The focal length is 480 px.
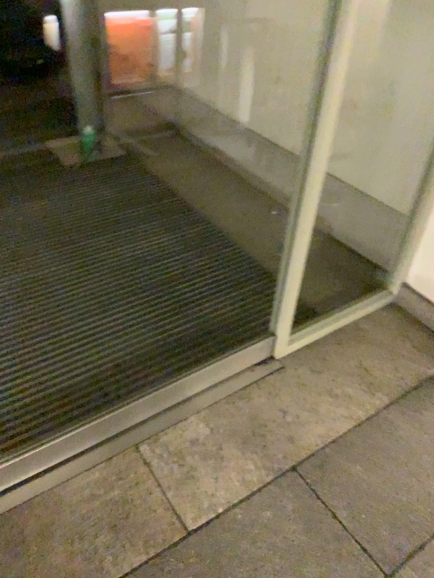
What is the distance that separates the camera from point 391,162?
2.06 metres

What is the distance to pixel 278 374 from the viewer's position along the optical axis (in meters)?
1.72

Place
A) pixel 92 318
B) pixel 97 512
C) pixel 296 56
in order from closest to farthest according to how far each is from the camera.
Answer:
pixel 97 512, pixel 92 318, pixel 296 56

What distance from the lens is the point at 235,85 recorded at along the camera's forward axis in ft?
9.32

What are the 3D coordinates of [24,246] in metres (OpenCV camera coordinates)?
(-0.88, -0.17, 2.24)

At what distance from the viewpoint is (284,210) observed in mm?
2611

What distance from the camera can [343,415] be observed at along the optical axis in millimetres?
1593

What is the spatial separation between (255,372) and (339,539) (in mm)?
591

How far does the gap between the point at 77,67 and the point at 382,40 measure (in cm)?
172

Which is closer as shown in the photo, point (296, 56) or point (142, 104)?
point (296, 56)

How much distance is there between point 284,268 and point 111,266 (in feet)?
3.02

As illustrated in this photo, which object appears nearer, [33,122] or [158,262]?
[158,262]

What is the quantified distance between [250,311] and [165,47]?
231cm

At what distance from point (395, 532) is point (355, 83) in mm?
1205

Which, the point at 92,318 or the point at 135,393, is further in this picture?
the point at 92,318

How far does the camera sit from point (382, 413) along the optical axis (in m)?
1.62

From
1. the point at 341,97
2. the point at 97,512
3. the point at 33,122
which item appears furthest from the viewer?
the point at 33,122

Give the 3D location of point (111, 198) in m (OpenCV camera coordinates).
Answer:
(-0.57, -0.46, 2.62)

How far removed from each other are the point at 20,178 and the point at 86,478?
6.41 ft

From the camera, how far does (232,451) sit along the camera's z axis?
4.80 ft

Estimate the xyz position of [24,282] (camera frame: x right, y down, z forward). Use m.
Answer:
(-0.81, 0.00, 2.04)

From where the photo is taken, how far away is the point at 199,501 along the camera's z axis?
1.33m

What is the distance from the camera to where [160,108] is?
3.61 metres
